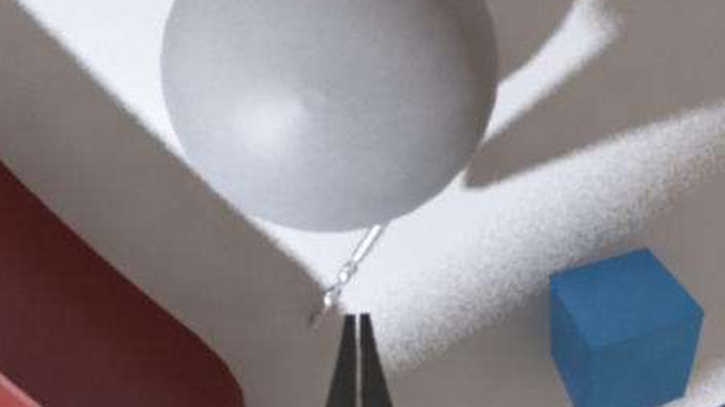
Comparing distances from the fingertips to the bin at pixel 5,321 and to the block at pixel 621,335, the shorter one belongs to the block.
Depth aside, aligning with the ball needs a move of 0.5 cm to the left and 6.2 cm up.
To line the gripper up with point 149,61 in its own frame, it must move 5.5 cm up.
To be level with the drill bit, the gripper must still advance 3.9 cm.
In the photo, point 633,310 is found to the right of the gripper.
